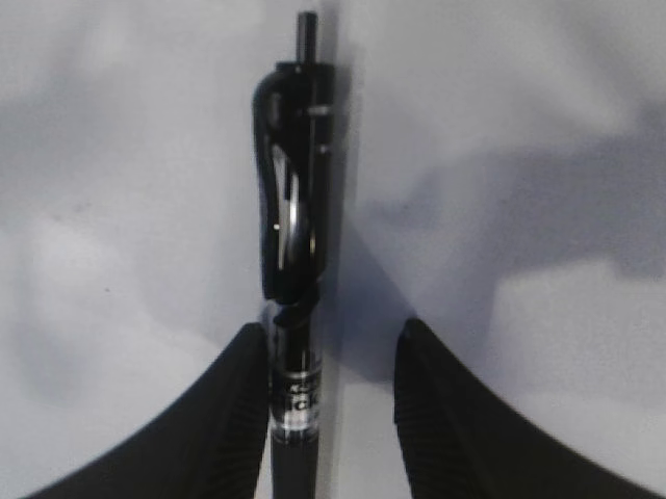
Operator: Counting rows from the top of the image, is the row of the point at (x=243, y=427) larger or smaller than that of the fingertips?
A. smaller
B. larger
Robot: B
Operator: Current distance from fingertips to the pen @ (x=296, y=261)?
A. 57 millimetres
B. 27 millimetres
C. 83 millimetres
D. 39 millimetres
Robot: B
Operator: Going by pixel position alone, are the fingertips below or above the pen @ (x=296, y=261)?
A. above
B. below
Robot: B
